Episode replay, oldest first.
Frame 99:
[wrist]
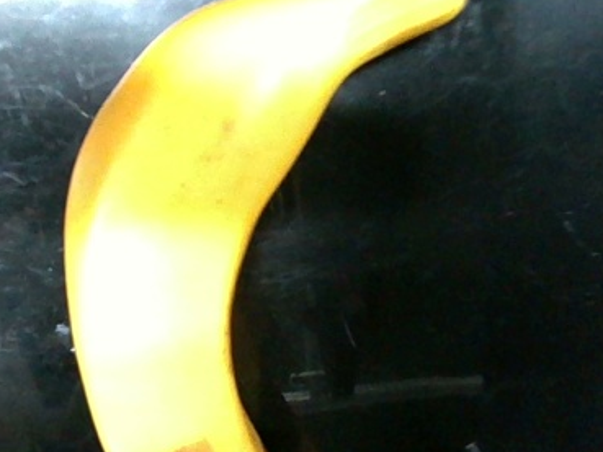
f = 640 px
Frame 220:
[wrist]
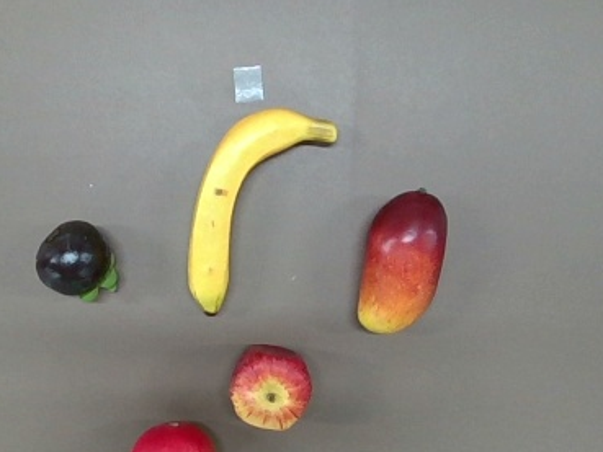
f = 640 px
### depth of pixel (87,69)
21.1 inches

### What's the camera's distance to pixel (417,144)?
22.1 inches

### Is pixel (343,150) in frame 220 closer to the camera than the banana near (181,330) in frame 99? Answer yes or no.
No

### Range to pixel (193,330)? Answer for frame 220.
21.9 inches

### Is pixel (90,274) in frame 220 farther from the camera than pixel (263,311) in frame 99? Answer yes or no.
Yes

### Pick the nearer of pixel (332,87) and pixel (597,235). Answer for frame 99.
Pixel (332,87)

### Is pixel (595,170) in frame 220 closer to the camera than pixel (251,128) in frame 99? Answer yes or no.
No

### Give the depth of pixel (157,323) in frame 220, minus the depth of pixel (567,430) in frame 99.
14.5 inches

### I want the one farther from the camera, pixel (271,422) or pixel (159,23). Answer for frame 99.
Pixel (271,422)

